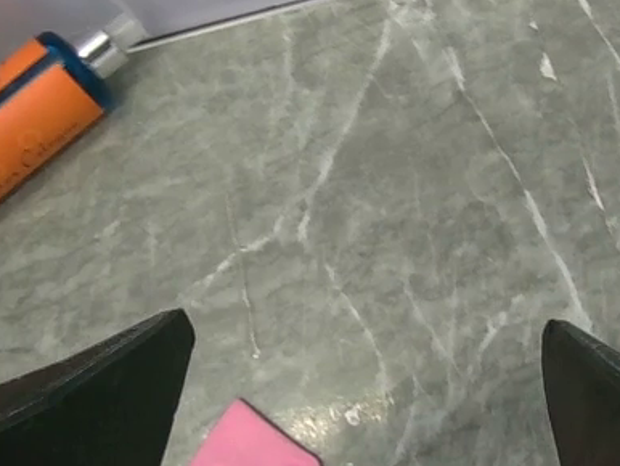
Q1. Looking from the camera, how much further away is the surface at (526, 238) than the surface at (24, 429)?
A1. 28.3 centimeters

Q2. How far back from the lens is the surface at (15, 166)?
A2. 40.5 centimeters

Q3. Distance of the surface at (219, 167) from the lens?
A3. 41.4 centimeters

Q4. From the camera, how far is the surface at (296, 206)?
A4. 39.9 centimeters

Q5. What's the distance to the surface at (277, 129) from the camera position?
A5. 41.5 centimeters

